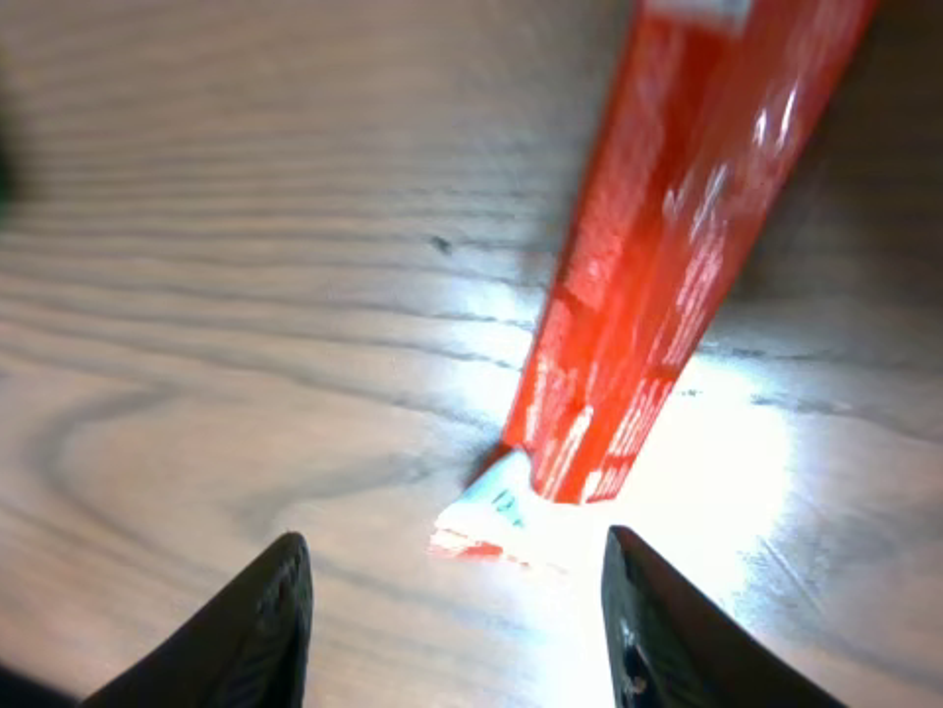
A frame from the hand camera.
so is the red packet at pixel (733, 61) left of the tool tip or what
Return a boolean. False
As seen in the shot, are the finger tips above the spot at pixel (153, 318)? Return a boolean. False.
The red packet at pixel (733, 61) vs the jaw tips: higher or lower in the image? In the image, the red packet at pixel (733, 61) appears higher than the jaw tips.
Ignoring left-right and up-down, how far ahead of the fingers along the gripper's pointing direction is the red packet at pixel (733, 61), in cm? 1.9 centimetres along the approach axis.
